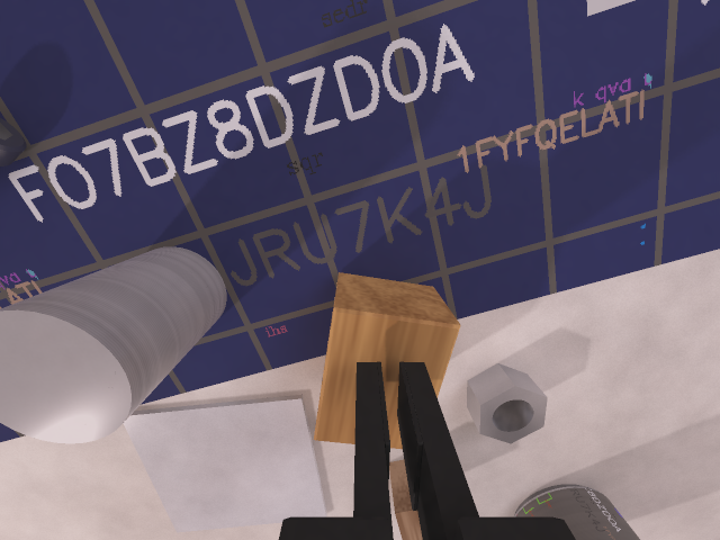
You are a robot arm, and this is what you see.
whats closer to the camera the block at 384,336 or the tile at 230,461
The block.

quick q: the nut at 511,413 farther from cam than the cylinder at 102,343? True or false?
True.

Estimate how far from the lens the surface at 271,503 is. Measure in m. A rough figure will do.
0.17 meters.

